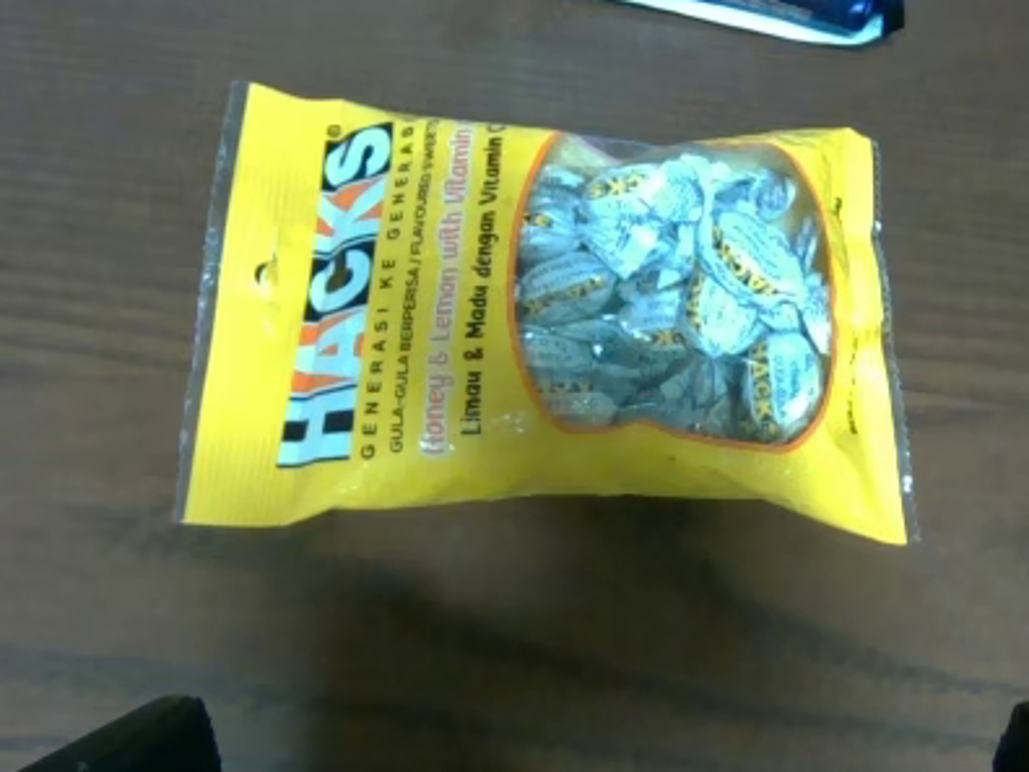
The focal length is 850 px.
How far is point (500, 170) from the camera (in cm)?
19.7
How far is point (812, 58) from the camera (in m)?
0.265
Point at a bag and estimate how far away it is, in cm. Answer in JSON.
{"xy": [526, 313], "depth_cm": 18.6}
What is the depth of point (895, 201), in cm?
24.9
